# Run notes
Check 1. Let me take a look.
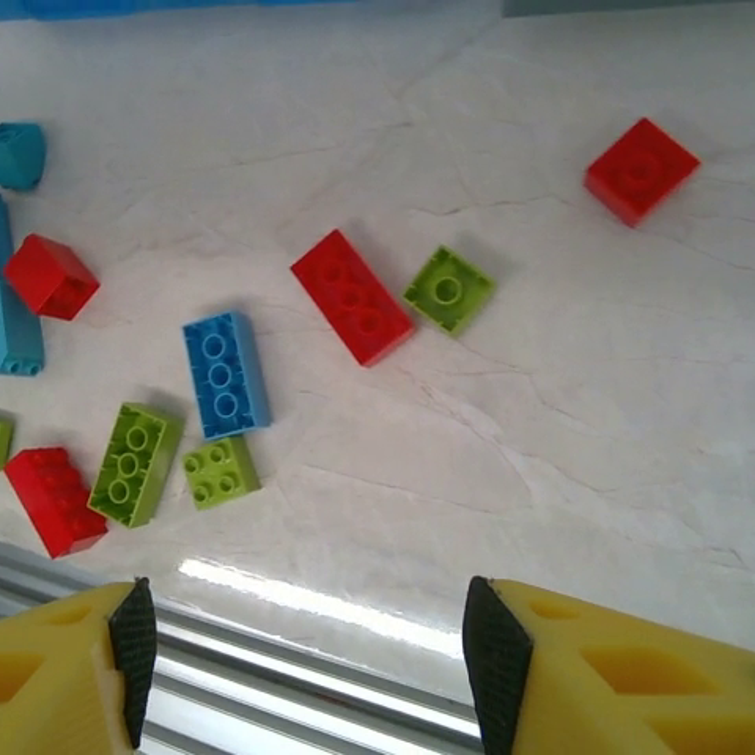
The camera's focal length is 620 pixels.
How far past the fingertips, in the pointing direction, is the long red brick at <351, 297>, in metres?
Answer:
0.223
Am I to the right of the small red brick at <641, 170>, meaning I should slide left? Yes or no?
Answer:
No
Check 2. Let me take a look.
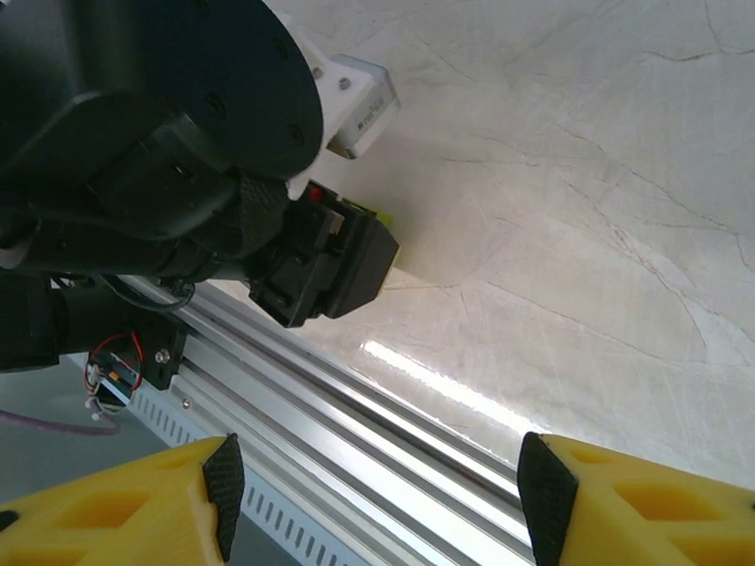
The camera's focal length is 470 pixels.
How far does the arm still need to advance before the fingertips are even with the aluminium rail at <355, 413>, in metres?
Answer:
0.188
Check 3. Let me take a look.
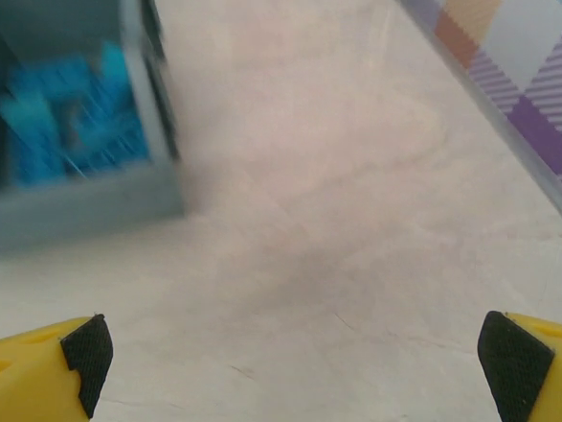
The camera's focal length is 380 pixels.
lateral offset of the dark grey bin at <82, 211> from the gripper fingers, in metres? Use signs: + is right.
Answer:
-0.130
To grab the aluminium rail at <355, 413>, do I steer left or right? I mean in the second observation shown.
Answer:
left
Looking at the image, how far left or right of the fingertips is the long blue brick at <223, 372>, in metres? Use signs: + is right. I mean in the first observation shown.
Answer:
-0.042
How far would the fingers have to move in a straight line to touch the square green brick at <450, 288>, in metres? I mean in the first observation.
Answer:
0.223
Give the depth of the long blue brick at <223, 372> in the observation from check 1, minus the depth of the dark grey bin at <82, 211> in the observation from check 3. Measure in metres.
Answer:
0.100
